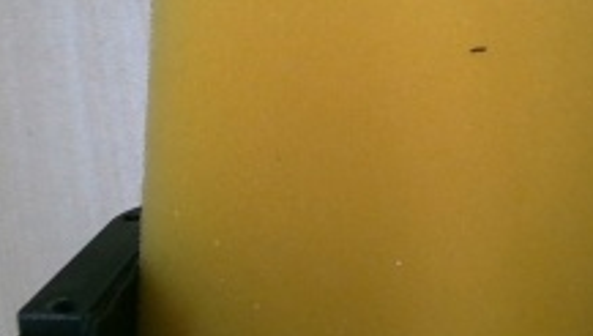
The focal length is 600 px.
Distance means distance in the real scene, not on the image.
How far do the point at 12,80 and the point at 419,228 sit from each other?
0.151 m

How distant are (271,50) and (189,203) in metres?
0.019

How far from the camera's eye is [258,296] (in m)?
0.062

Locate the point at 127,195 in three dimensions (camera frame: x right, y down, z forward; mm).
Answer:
(-47, 8, 169)

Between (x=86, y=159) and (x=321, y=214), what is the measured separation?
0.411 ft

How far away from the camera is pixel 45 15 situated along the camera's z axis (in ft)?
0.570

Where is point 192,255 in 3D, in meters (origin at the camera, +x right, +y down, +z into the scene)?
(-0.011, 0.010, 0.066)

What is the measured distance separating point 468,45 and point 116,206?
0.424 feet

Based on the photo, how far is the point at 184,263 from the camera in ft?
0.217

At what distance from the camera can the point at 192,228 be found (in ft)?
0.217

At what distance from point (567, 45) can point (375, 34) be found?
0.020m

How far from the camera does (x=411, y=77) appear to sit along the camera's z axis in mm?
62

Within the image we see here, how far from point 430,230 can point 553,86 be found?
0.78 inches

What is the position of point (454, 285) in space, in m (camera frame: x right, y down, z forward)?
(0.016, 0.012, 0.059)

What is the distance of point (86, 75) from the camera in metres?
0.171

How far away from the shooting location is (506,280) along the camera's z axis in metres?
0.059

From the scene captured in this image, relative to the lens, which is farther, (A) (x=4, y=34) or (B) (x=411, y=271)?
(A) (x=4, y=34)

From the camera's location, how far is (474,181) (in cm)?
6.0

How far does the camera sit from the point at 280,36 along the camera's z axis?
0.212 ft

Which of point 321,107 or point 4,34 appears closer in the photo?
point 321,107
